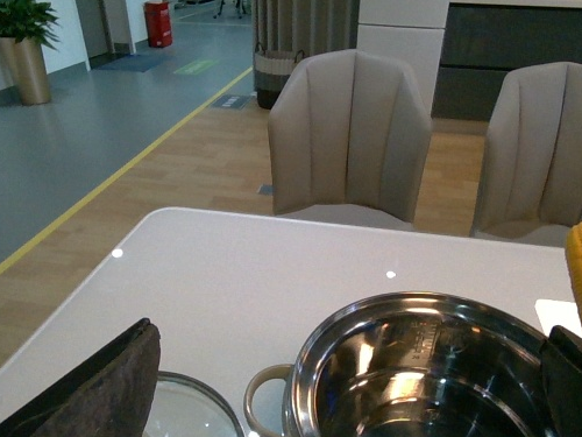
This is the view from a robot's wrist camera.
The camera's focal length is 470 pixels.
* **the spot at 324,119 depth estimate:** 141.9 centimeters
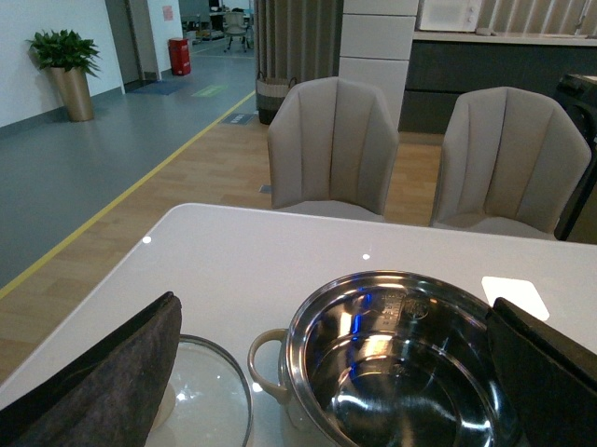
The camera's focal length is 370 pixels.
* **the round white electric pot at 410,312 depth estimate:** 43.3 centimeters
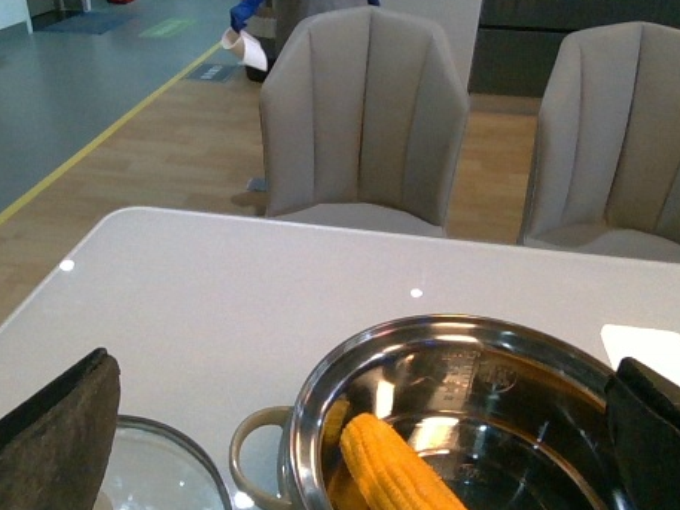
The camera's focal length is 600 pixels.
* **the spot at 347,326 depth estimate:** 66.4 centimeters
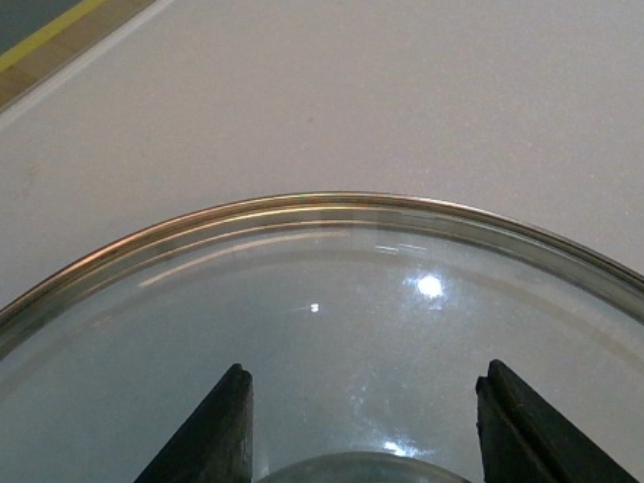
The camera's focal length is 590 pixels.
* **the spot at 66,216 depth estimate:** 19.0 centimeters
